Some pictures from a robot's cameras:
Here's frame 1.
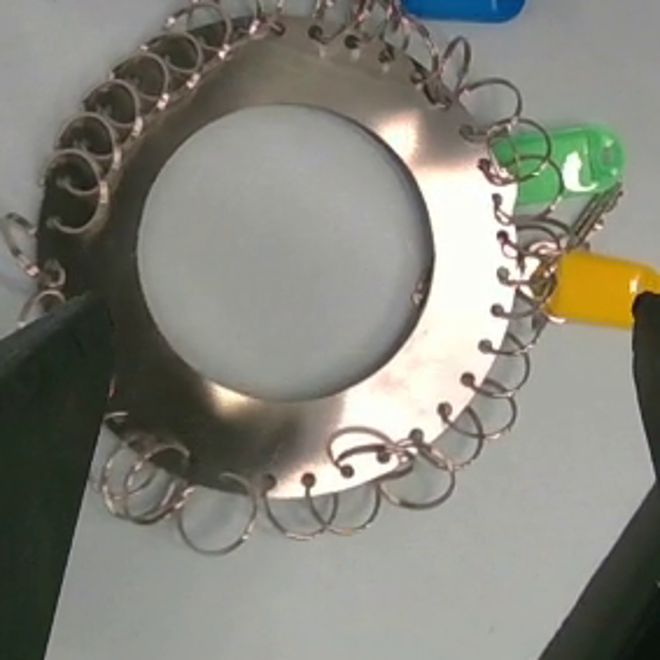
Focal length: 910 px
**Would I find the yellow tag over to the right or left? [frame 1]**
Right

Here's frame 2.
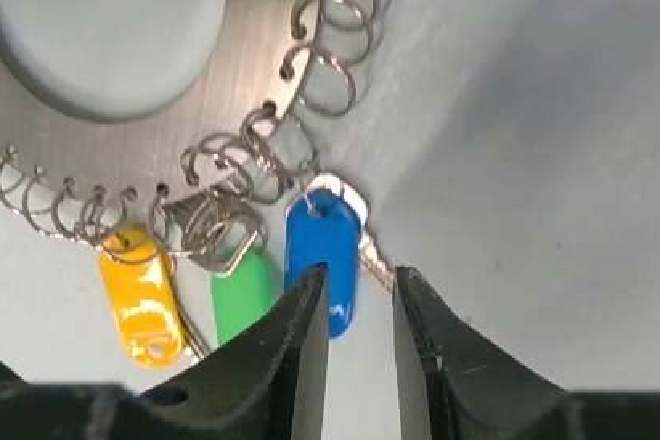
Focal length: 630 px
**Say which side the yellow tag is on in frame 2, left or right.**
Left

